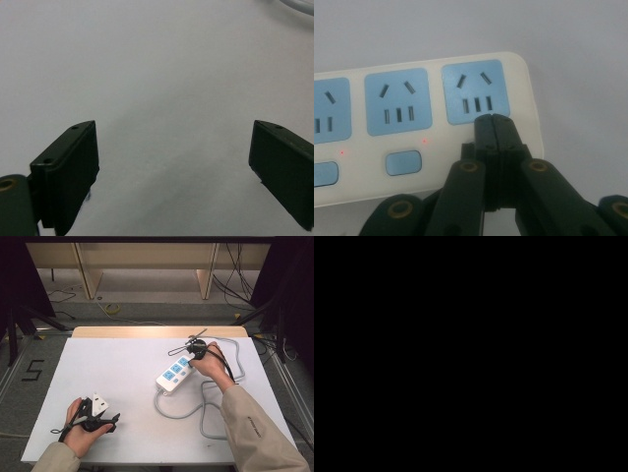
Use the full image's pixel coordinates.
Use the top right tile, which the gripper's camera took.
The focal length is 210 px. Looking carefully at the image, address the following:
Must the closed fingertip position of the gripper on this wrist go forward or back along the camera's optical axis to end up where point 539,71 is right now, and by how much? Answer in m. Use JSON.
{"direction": "forward", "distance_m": 0.040}

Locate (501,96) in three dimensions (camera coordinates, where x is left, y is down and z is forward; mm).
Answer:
(-17, -12, 117)

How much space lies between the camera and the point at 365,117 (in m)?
0.11

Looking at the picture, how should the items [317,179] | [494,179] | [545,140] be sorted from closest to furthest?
[494,179], [317,179], [545,140]

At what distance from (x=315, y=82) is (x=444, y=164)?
3.25 inches

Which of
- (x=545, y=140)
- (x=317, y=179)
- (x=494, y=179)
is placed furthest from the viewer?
(x=545, y=140)

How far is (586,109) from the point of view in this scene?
14.8 cm

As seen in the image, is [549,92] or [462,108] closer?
[462,108]

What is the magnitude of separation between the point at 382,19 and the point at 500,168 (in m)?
0.14

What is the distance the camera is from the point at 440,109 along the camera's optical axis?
114 mm

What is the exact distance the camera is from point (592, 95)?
0.492 ft

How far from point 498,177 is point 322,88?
103 millimetres

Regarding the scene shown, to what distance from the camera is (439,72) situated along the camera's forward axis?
11.8 centimetres

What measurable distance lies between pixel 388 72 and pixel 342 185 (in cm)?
6.2

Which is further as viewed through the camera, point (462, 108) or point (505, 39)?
point (505, 39)

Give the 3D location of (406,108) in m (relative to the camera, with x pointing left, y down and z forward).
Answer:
(0.034, -0.005, 0.113)

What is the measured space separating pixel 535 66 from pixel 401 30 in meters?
0.10

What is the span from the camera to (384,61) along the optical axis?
149 millimetres

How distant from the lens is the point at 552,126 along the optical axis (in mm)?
145

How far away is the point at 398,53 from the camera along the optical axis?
0.495 feet

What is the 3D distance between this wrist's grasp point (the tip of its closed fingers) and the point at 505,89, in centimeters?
2.4

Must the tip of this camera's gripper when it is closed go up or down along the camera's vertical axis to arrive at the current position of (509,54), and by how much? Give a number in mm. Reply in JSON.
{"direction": "up", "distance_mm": 43}

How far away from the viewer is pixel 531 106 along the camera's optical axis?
0.382 ft

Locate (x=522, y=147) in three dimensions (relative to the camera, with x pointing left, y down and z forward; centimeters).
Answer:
(-1.9, 1.1, 7.9)

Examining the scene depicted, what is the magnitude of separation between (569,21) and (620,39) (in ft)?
0.13

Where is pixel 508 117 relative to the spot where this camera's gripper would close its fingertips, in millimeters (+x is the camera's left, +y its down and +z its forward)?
(-11, -7, 2)

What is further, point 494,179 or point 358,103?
point 358,103
